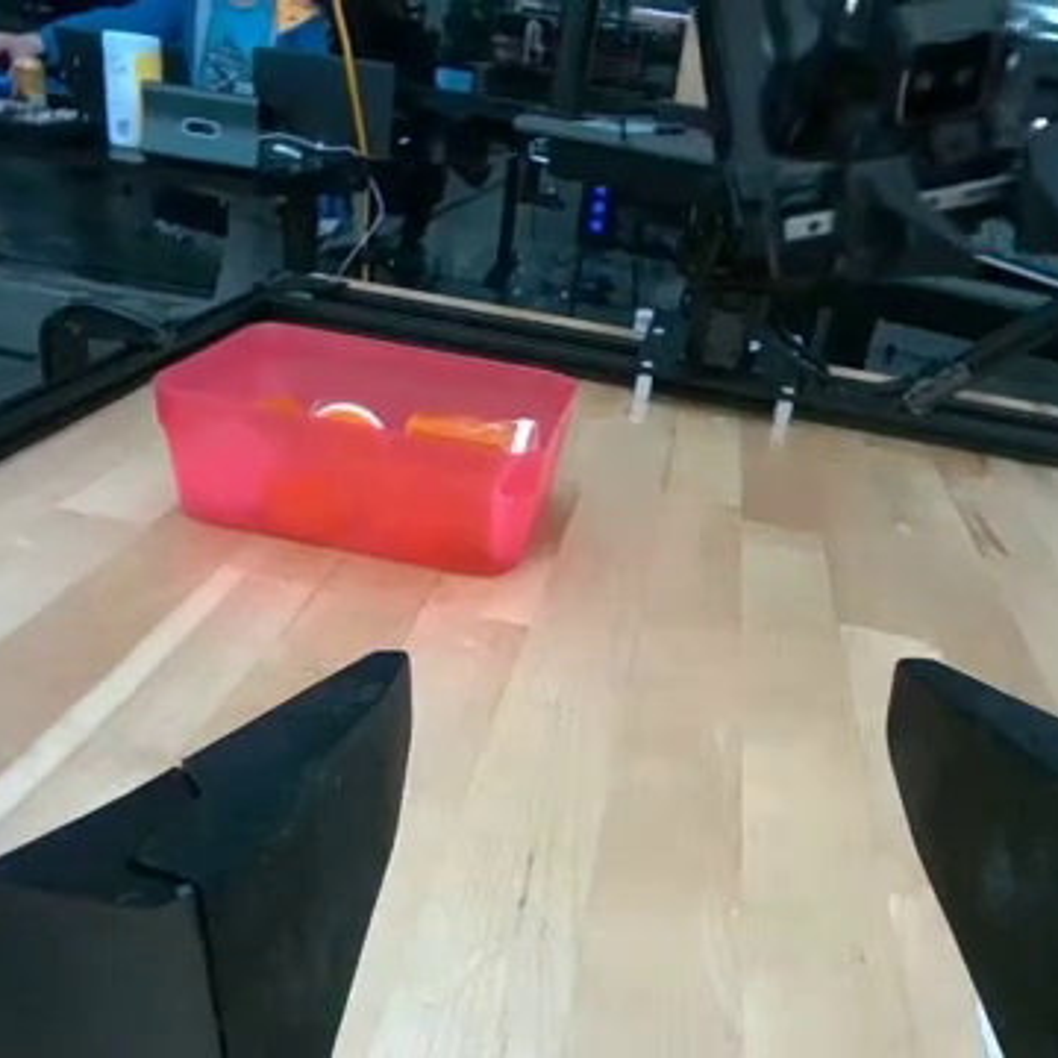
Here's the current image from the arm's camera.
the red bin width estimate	178mm
